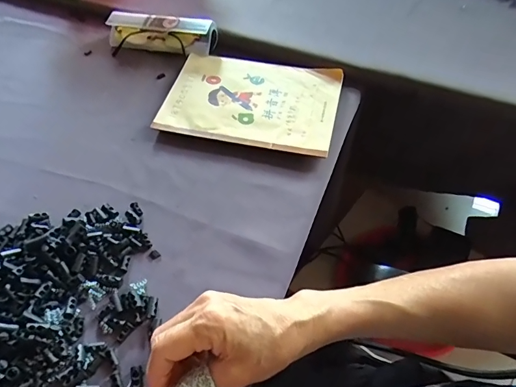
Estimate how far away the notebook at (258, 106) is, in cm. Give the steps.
Edge pixels: (170, 89), (335, 116)
Real span ≈ 20.7 cm
Span in the image = sqrt((335 - 170)^2 + (116 - 89)^2) = 167 px
Focal length ≈ 410 px
Depth = focal length * real span / span in the image = 410 * 20.7 / 167 = 50.8 cm
